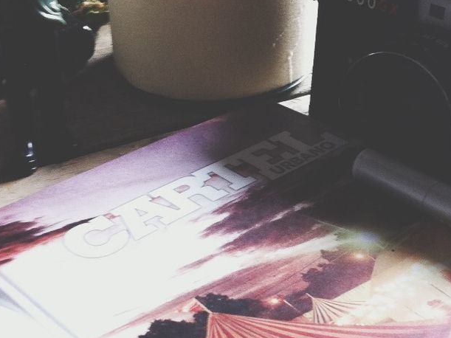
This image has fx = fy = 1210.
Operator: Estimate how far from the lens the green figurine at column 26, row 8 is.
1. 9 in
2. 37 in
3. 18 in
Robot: 3. 18 in
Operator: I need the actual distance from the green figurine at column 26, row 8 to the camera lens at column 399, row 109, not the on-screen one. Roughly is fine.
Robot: 6 in
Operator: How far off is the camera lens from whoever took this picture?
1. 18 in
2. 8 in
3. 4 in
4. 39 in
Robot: 1. 18 in
